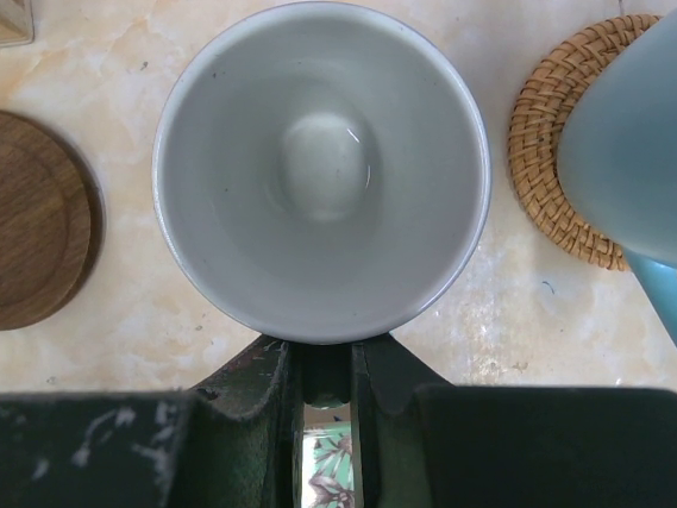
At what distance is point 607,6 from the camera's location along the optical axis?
0.18 m

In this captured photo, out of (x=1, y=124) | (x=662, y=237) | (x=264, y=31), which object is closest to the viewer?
(x=264, y=31)

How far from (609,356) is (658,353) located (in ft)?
0.07

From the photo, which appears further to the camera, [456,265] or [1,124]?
[1,124]

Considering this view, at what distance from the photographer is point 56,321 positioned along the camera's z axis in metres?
0.20

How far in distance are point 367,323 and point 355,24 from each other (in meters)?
0.06

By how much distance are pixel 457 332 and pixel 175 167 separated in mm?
133

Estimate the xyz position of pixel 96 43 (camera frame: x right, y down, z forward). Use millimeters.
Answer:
(-98, -86, 189)

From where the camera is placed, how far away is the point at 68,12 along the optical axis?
189 mm

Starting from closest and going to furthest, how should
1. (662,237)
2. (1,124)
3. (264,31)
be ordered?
(264,31) < (662,237) < (1,124)

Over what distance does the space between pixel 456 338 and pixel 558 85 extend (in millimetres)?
107

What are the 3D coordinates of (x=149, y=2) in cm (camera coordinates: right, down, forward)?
(-7.7, -10.2, 18.8)

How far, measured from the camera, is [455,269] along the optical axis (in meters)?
0.10

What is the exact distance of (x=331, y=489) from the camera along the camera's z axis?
0.19 m

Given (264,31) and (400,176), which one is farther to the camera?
(400,176)

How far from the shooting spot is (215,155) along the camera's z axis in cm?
11.4

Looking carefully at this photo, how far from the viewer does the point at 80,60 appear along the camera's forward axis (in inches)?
7.48

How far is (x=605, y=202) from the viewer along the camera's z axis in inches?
5.60

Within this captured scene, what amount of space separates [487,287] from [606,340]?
0.179ft

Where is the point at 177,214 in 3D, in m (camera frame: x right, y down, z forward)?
(-0.035, -0.009, 0.103)

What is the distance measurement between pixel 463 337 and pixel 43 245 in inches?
6.91

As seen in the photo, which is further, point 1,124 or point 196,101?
point 1,124

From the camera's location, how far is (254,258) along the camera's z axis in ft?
0.38
